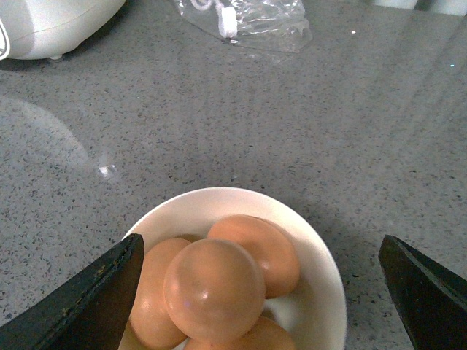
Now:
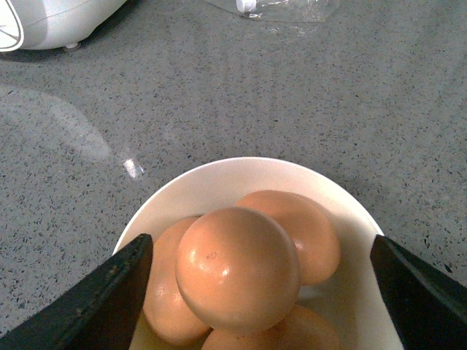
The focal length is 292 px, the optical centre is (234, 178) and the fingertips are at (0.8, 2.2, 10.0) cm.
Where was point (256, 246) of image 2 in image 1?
[230, 275]
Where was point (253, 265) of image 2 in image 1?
[227, 291]
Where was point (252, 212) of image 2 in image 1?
[227, 245]
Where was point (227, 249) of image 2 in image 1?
[207, 278]
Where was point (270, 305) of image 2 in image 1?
[240, 320]
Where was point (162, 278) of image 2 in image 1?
[148, 295]
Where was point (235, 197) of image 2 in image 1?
[212, 220]
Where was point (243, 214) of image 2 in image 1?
[220, 248]
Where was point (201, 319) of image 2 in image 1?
[183, 330]
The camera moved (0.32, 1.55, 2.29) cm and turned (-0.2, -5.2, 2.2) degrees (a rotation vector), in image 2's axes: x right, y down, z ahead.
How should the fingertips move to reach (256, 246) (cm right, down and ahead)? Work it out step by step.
Match in image 1: (230, 275)
Lens distortion: small
With the camera's turn undone = (230, 275) rotated by (0.2, 5.2, -2.2) degrees = (260, 274)
Shift in y = 274 − 246 = 28 px
Pixels from centre = 274 − 178 = 96 px
Depth = (focal length × move down − pixels from centre × move ahead) ÷ shift = (292 × 1.55 − 96 × 2.29) ÷ 28 = (452.6 − 219.84) ÷ 28 = 232.76 ÷ 28 = 8.3 cm
Right of the camera = (x − centre x) × depth ÷ focal length = (256 − 234) × 8.3 ÷ 292 = 0.6 cm
Down from the camera = (y − centre y) × depth ÷ focal length = (246 − 178) × 8.3 ÷ 292 = 1.9 cm
Offset = (right, down, depth) − fingertips = (0.6, 1.9, 8.3) − (0.8, 2.2, 10.0) = (-0.2, -0.3, -1.7) cm
If I closed now, would that point be between the fingertips? maybe
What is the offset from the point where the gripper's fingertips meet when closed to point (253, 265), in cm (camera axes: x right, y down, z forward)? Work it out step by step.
Match in image 1: (227, 291)
Lens distortion: small
With the camera's turn undone = (227, 291) rotated by (0.2, 5.2, -2.2) degrees = (258, 290)
Shift in y = 290 − 265 = 25 px
Pixels from centre = 290 − 178 = 112 px
Depth = (focal length × move down − pixels from centre × move ahead) ÷ shift = (292 × 1.55 − 112 × 2.29) ÷ 25 = (452.6 − 256.48) ÷ 25 = 196.12 ÷ 25 = 7.8 cm
Right of the camera = (x − centre x) × depth ÷ focal length = (253 − 234) × 7.8 ÷ 292 = 0.5 cm
Down from the camera = (y − centre y) × depth ÷ focal length = (265 − 178) × 7.8 ÷ 292 = 2.3 cm
Offset = (right, down, depth) − fingertips = (0.5, 2.3, 7.8) − (0.8, 2.2, 10.0) = (-0.3, 0.1, -2.2) cm
If I closed now, would that point be between the fingertips? yes
